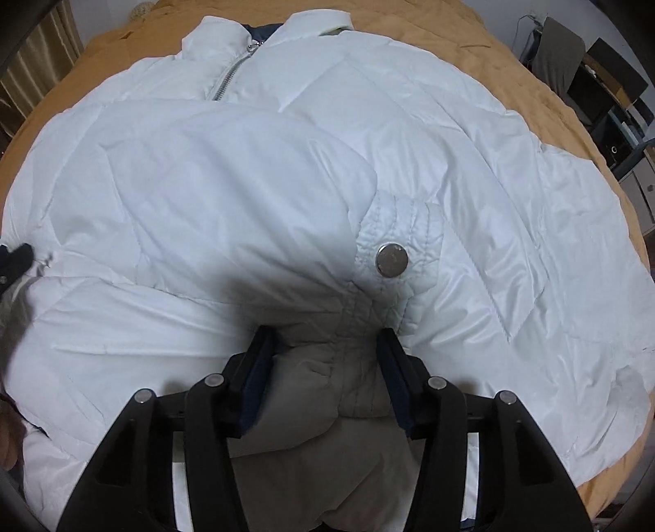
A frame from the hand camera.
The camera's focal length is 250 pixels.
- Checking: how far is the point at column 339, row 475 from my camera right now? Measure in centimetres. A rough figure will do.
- 8 cm
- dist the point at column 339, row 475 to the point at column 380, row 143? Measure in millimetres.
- 176 mm
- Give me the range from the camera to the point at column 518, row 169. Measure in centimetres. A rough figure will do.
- 14 cm
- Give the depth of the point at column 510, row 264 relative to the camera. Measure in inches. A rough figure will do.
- 5 in
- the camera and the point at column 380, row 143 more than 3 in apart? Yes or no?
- yes
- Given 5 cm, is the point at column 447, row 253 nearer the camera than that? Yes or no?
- no
